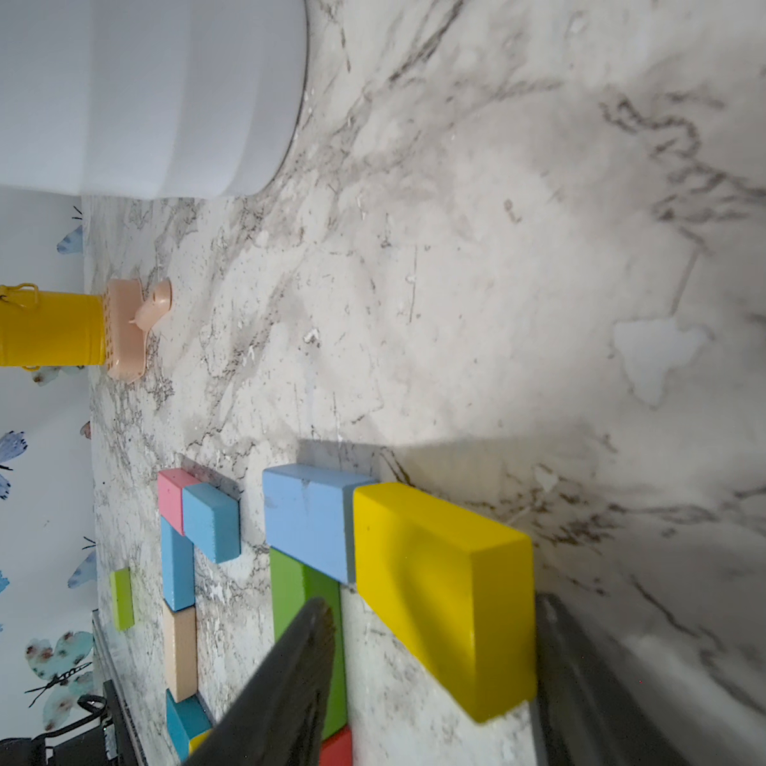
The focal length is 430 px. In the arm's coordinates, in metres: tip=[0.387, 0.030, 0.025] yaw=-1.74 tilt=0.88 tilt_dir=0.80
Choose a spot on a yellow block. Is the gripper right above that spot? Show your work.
Yellow block: at (440, 583)
Spot straight below the gripper: (422, 625)
Error right in the image ≈ 0.007 m
Error up in the image ≈ 0.011 m
Image right, in the arm's axes = (cos(yaw), sin(yaw)) = (cos(-1.74), sin(-1.74)) = (-0.168, -0.986)
Image up, in the arm's axes = (-sin(yaw), cos(yaw)) = (0.986, -0.168)
Move = error right × image right + error up × image up = 0.007 × (-0.168, -0.986) + 0.011 × (0.986, -0.168) = (0.010, -0.009) m
Target = tip + move = (0.387, 0.030) + (0.010, -0.009) = (0.397, 0.021) m
Length of the move = √(0.010² + (-0.009)²) = 0.013 m
Lined up (within 0.02 m)? 0.013 < 0.02, so yes
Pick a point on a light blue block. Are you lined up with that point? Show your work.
Light blue block: at (307, 516)
Spot straight below the gripper: (422, 625)
Error right in the image ≈ -0.065 m
Error up in the image ≈ 0.006 m
Image right, in the arm's axes = (cos(yaw), sin(yaw)) = (cos(-1.74), sin(-1.74)) = (-0.168, -0.986)
Image up, in the arm's axes = (-sin(yaw), cos(yaw)) = (0.986, -0.168)
Move = error right × image right + error up × image up = -0.065 × (-0.168, -0.986) + 0.006 × (0.986, -0.168) = (0.017, 0.063) m
Target = tip + move = (0.387, 0.030) + (0.017, 0.063) = (0.404, 0.093) m
Length of the move = √(0.017² + 0.063²) = 0.065 m
Lined up (within 0.02 m)? 0.065 ≥ 0.02, so no
